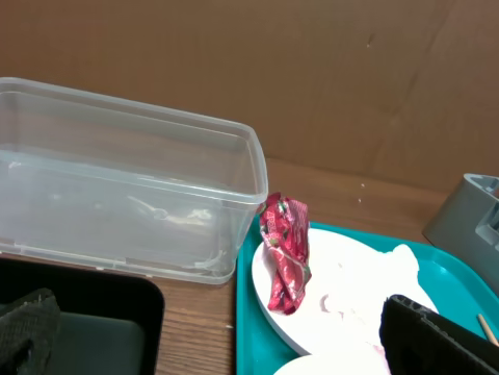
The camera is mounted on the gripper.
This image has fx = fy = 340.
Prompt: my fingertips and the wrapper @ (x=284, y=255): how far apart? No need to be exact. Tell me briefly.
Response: 0.25 meters, roughly.

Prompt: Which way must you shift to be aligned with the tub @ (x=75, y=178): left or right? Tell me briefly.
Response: My answer: left.

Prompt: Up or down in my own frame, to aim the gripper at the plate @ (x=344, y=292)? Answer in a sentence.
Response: Move the gripper down.

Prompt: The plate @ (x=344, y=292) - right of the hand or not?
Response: yes

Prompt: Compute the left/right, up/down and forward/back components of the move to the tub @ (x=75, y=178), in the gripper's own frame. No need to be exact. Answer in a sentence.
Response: Move the gripper 0.11 meters left, 0.04 meters down and 0.17 meters forward.

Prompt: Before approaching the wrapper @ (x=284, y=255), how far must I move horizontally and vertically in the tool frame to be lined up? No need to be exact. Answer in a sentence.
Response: Shift 0.06 meters right and 0.14 meters down.

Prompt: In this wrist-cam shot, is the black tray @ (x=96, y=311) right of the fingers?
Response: no

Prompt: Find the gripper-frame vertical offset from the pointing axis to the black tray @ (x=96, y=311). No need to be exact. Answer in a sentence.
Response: That's 0.13 meters down, gripper frame.

